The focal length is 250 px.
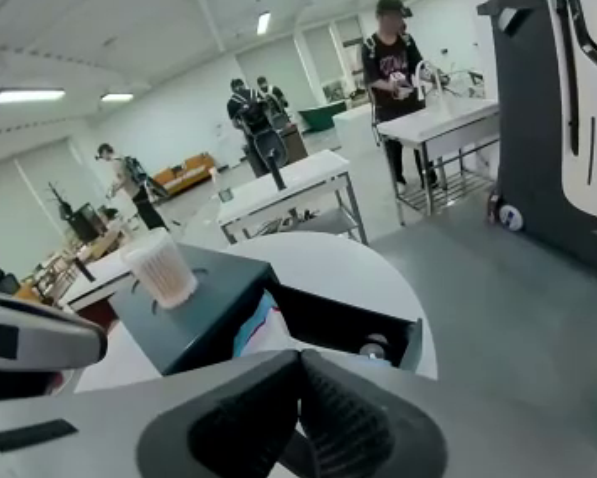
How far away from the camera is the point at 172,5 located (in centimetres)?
235.5

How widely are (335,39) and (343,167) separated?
19.180 ft

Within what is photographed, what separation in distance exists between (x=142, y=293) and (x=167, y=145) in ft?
19.836

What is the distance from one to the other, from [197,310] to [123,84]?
567.0 centimetres

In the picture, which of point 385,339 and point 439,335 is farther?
point 439,335

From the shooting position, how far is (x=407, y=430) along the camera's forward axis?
2.67 inches

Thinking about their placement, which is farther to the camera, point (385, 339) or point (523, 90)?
point (523, 90)

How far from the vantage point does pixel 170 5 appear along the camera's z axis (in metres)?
2.335

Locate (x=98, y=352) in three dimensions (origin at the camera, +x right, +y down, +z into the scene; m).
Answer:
(-0.128, 0.074, 0.133)

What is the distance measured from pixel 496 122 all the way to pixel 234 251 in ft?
5.335

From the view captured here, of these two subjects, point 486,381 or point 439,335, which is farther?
point 439,335

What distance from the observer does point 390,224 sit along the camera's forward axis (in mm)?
1983

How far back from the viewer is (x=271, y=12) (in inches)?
153.35

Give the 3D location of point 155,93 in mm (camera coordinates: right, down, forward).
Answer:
(-3111, -3127, 4661)

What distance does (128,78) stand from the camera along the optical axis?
3.811m

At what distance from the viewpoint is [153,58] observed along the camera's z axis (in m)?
3.625

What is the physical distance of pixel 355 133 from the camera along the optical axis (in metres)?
3.528

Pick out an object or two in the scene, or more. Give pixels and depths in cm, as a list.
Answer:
- open black box (338, 323): 24.1 cm
